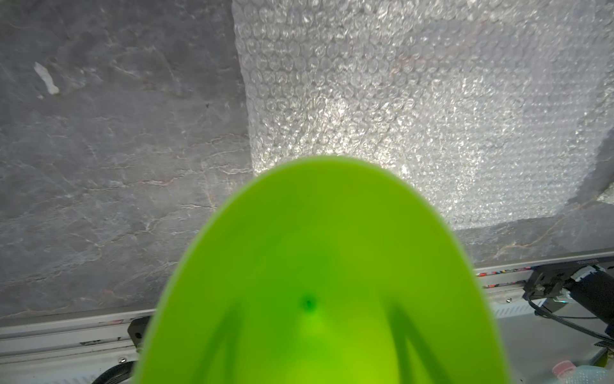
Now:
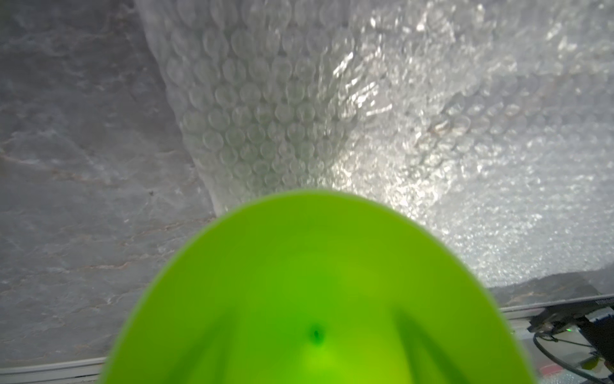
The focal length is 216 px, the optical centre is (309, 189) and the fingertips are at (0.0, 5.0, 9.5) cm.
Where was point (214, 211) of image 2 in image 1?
[249, 126]
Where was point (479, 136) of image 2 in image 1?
[429, 61]
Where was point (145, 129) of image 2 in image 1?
[213, 49]
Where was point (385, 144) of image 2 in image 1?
[367, 66]
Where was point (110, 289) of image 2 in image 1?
[152, 210]
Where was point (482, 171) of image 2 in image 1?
[436, 92]
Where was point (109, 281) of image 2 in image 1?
[154, 200]
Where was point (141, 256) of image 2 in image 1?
[186, 172]
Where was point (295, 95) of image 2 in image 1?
[308, 22]
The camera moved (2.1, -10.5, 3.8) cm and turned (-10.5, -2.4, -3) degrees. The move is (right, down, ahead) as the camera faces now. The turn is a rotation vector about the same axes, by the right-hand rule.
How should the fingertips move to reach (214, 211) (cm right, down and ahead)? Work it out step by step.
Match in image 1: (249, 126)
Lens distortion: small
With the camera's turn undone = (249, 126) rotated by (10.5, 2.4, 3) degrees = (259, 78)
Parallax in y = 78 − 211 = -133 px
Pixels from centre = 78 − 189 = -111 px
Depth = (focal length × move down − pixels from centre × move ahead) ÷ parallax = (216 × (-10.5) − (-111) × 3.8) ÷ (-133) = (-2268 − (-421.8)) ÷ (-133) = -1846.2 ÷ (-133) = 13.9 cm
Right of the camera = (x − centre x) × depth ÷ focal length = (214 − 309) × 13.9 ÷ 216 = -6.1 cm
Down from the camera = (y − centre y) × depth ÷ focal length = (211 − 189) × 13.9 ÷ 216 = 1.4 cm
Offset = (right, down, depth) − fingertips = (-6.1, 1.4, 13.9) − (0.0, 5.0, 9.5) = (-6.1, -3.6, 4.4) cm
If I closed now, would that point be between the fingertips? no
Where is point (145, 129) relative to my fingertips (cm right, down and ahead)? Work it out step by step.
Match in image 1: (213, 49)
Lens distortion: small
With the camera's turn undone = (213, 49) rotated by (10.5, 2.4, 3) degrees = (219, -18)
Parallax in y = -18 − 129 = -147 px
Pixels from centre = -18 − 189 = -207 px
Depth = (focal length × move down − pixels from centre × move ahead) ÷ parallax = (216 × (-10.5) − (-207) × 3.8) ÷ (-147) = (-2268 − (-786.6)) ÷ (-147) = -1481.4 ÷ (-147) = 10.1 cm
Right of the camera ≈ -7.7 cm
Down from the camera ≈ -2.6 cm
Offset = (right, down, depth) − fingertips = (-7.7, -2.6, 10.1) − (0.0, 5.0, 9.5) = (-7.7, -7.6, 0.6) cm
If I closed now, would that point be between the fingertips? no
